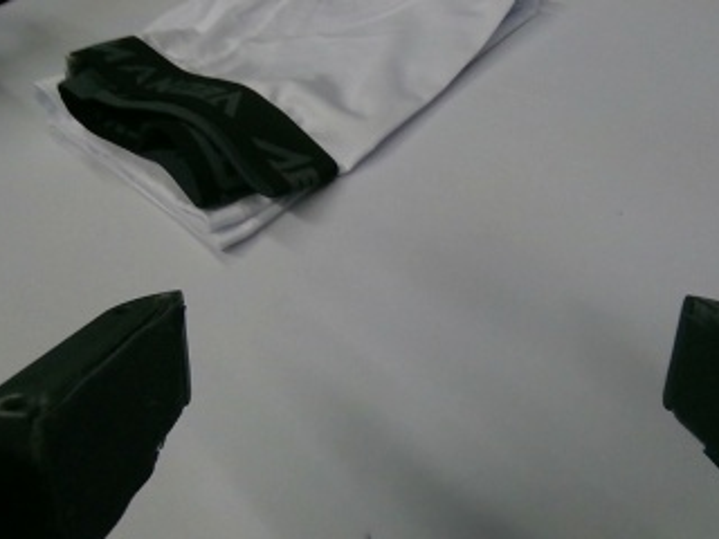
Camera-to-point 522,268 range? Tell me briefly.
Roughly 16.2 cm.
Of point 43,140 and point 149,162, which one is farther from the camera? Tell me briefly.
My answer is point 43,140.
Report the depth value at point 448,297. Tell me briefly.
It's about 16.3 cm away.
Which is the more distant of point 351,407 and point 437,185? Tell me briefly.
Point 437,185 is further away.
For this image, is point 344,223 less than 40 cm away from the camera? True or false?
true
